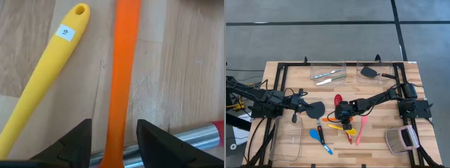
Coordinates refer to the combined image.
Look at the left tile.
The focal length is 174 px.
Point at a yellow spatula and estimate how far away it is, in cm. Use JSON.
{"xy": [37, 90], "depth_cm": 11.0}
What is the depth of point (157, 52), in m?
0.128
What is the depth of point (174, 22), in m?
0.130
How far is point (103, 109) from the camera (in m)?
0.125
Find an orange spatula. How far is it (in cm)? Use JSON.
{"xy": [121, 80], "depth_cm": 11.4}
